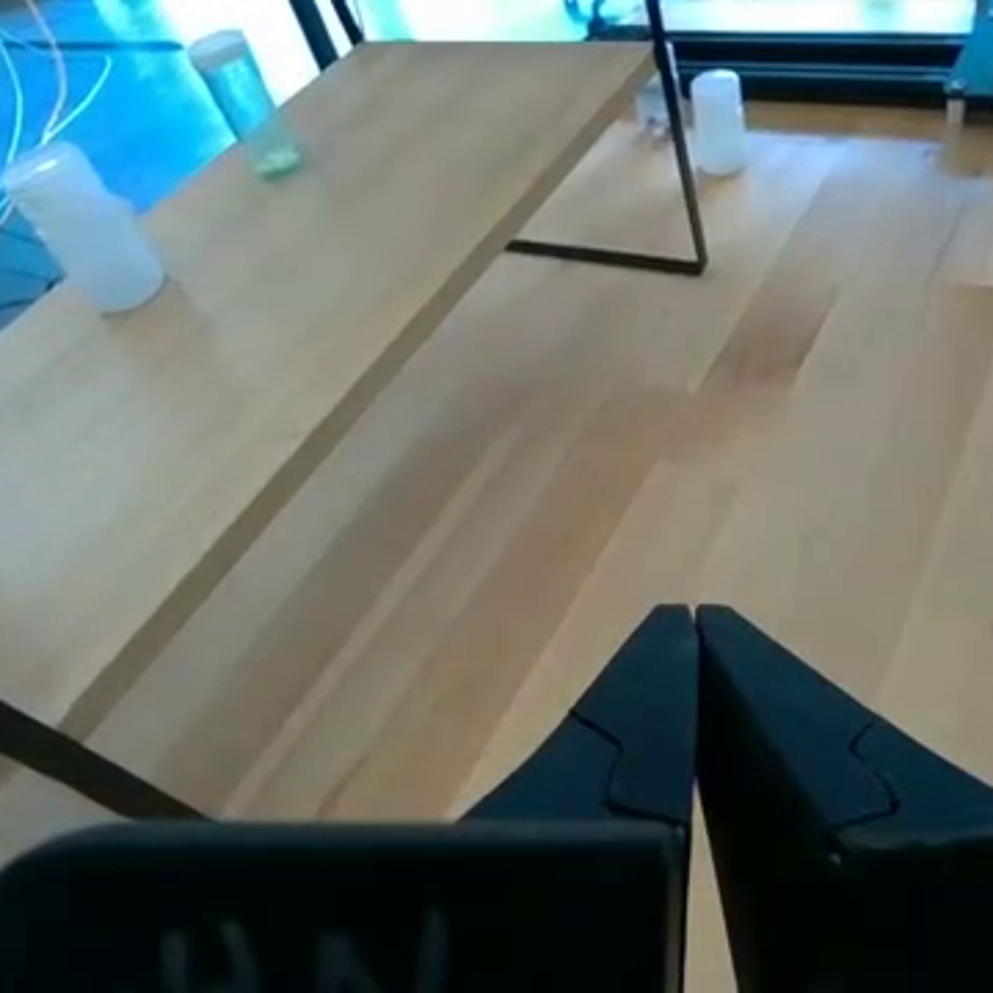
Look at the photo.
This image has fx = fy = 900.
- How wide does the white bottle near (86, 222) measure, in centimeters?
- 3.6cm
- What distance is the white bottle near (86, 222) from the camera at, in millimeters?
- 354mm
